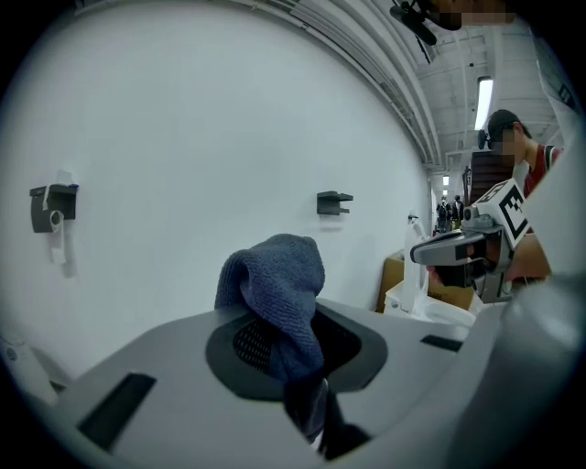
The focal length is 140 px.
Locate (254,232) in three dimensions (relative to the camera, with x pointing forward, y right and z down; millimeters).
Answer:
(490, -143, -1)

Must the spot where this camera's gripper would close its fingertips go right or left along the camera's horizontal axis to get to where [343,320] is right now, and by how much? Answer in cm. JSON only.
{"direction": "right", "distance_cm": 2.2}

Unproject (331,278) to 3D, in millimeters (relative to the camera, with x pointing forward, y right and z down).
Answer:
(748, 219, 265)

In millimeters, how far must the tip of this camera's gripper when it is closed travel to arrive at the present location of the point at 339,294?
824

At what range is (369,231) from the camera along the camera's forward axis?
0.943 meters

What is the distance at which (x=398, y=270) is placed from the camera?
1037 mm

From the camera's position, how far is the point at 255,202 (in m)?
0.486

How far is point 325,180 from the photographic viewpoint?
2.186 feet

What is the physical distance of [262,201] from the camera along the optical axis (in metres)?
0.498

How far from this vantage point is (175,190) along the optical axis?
335 millimetres

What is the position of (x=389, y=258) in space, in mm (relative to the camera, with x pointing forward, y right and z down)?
(1116, 890, 244)

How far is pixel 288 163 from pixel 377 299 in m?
1.442

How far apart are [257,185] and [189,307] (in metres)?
0.499

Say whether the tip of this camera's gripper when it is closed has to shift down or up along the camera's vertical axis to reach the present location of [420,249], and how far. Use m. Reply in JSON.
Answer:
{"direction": "up", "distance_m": 0.030}

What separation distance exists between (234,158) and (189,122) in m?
0.212

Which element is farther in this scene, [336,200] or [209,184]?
[336,200]

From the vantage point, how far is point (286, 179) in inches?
21.49

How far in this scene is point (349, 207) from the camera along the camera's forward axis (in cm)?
78.6

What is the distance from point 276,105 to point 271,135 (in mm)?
168

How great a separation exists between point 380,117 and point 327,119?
104.8cm

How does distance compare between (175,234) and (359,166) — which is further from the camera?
(359,166)

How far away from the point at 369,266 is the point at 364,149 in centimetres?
89.7

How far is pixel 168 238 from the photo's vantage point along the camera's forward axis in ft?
1.103

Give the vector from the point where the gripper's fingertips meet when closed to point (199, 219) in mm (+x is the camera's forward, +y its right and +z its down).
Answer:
(274, -304, -95)

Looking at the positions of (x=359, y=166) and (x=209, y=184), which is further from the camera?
(x=359, y=166)

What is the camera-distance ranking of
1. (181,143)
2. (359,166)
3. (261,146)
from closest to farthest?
(181,143), (261,146), (359,166)

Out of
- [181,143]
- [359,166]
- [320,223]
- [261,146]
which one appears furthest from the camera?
[359,166]
